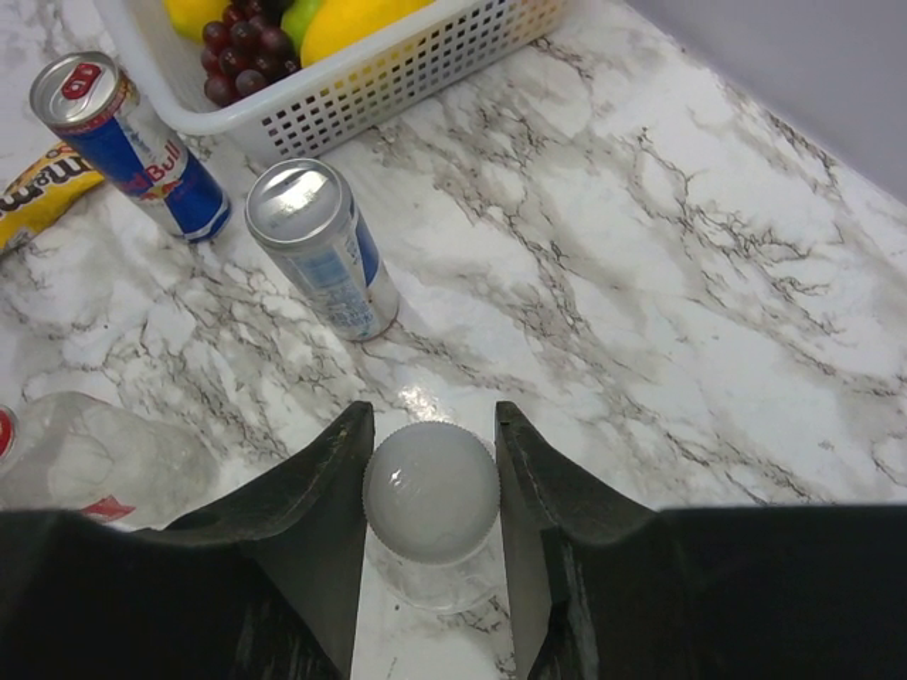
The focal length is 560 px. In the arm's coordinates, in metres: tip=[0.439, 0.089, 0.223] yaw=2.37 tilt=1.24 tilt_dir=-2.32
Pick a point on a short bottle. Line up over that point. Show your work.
Short bottle: at (80, 454)
Spot straight below the gripper: (470, 496)
Error right in the picture ≈ -0.179 m
Error up in the picture ≈ 0.011 m
Picture right, in the arm's axes = (cos(yaw), sin(yaw)) = (cos(2.37), sin(2.37)) = (-0.717, 0.697)
Picture up, in the arm's axes = (-sin(yaw), cos(yaw)) = (-0.697, -0.717)
Move = error right × picture right + error up × picture up = -0.179 × (-0.717, 0.697) + 0.011 × (-0.697, -0.717) = (0.121, -0.133) m
New position = tip + move = (0.439, 0.089) + (0.121, -0.133) = (0.560, -0.044) m
Distance to move = √(0.121² + (-0.133)²) = 0.180 m
Already lined up (within 0.02 m)? 0.180 ≥ 0.02, so no
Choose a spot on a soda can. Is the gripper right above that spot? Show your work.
Soda can: at (82, 95)
Spot straight below the gripper: (470, 496)
Error right in the picture ≈ -0.203 m
Error up in the picture ≈ 0.202 m
Picture right, in the arm's axes = (cos(yaw), sin(yaw)) = (cos(2.37), sin(2.37)) = (-0.717, 0.697)
Picture up, in the arm's axes = (-sin(yaw), cos(yaw)) = (-0.697, -0.717)
Move = error right × picture right + error up × picture up = -0.203 × (-0.717, 0.697) + 0.202 × (-0.697, -0.717) = (0.005, -0.286) m
New position = tip + move = (0.439, 0.089) + (0.005, -0.286) = (0.444, -0.197) m
Distance to move = √(0.005² + (-0.286)²) = 0.286 m
Lined up (within 0.02 m)? 0.286 ≥ 0.02, so no
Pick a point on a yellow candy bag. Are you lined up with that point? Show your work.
Yellow candy bag: at (48, 187)
Spot straight below the gripper: (470, 496)
Error right in the picture ≈ -0.318 m
Error up in the picture ≈ 0.229 m
Picture right, in the arm's axes = (cos(yaw), sin(yaw)) = (cos(2.37), sin(2.37)) = (-0.717, 0.697)
Picture up, in the arm's axes = (-sin(yaw), cos(yaw)) = (-0.697, -0.717)
Move = error right × picture right + error up × picture up = -0.318 × (-0.717, 0.697) + 0.229 × (-0.697, -0.717) = (0.068, -0.386) m
New position = tip + move = (0.439, 0.089) + (0.068, -0.386) = (0.507, -0.297) m
Distance to move = √(0.068² + (-0.386)²) = 0.392 m
Lined up (within 0.02 m)? 0.392 ≥ 0.02, so no
